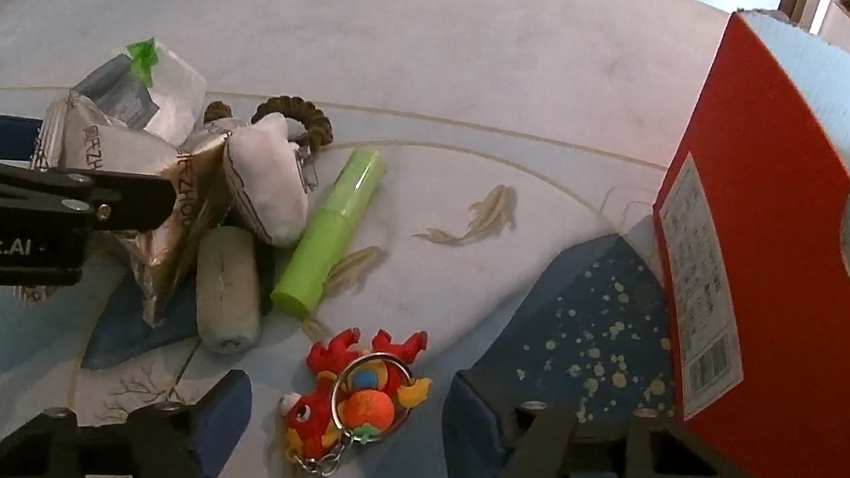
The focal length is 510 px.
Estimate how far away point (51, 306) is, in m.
0.20
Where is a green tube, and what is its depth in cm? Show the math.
Pixel: (331, 225)
Edge pixels: (309, 221), (349, 241)
Span in pixels = √((349 - 309)² + (241 - 221)²) = 45 px
Physical span ≈ 1.8 cm
Depth = focal length × physical span / span in pixels = 510 × 1.8 / 45 = 20.4 cm
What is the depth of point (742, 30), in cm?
12.1
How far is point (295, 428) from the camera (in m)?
0.16
